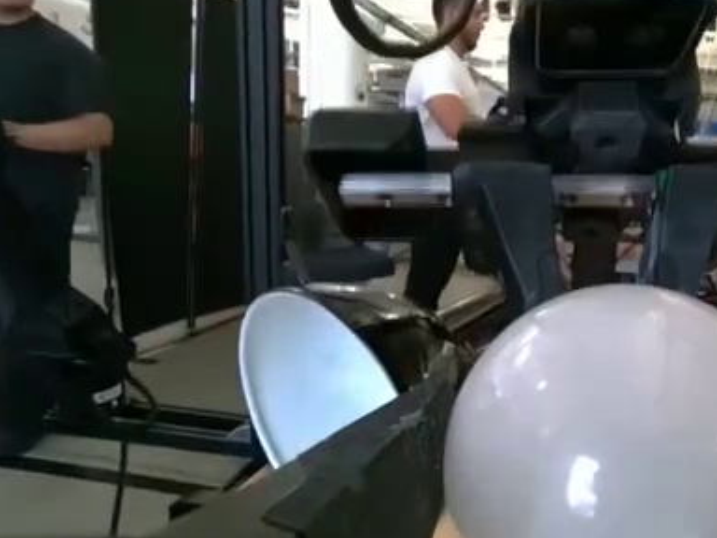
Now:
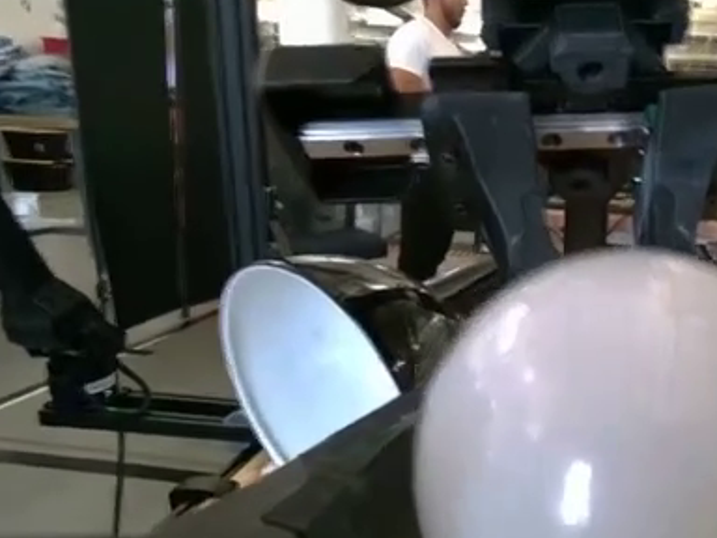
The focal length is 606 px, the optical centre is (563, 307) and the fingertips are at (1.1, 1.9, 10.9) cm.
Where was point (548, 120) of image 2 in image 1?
[565, 180]
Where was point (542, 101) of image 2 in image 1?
[560, 163]
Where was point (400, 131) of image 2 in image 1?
[428, 185]
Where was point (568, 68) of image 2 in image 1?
[586, 140]
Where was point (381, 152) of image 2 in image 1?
[410, 201]
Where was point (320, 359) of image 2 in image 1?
[332, 382]
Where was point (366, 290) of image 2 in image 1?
[380, 319]
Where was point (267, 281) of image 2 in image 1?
[286, 307]
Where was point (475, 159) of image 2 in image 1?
[498, 219]
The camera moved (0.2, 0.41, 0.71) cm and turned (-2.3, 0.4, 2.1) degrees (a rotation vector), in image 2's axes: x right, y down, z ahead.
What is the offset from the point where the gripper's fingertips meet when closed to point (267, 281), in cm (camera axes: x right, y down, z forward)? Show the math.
In image 1: (286, 307)
Lens distortion: small
Without the rotation = (286, 307) rotated by (2.3, -0.4, -2.1) degrees = (280, 293)
Disparity in x = 280 - 267 = 13 px
Pixels from centre = 280 - 563 = -283 px
Depth = (focal length · move right - pixels from centre · move ahead) / disparity = (606 · 0.2 - (-283) · 0.71) / 13 = (121.2 - (-200.93)) / 13 = 322.13 / 13 = 24.8 cm
Right of the camera = (x - centre x) · depth / focal length = (267 - 563) · 24.8 / 606 = -12.1 cm
Down from the camera = (y - centre y) · depth / focal length = (281 - 307) · 24.8 / 606 = -1.1 cm
From the fingertips = (right, down, depth) - fingertips = (-12.1, -1.1, 24.8) - (1.1, 1.9, 10.9) = (-13.2, -3.0, 13.9) cm
If I closed now, would that point be between the fingertips? no
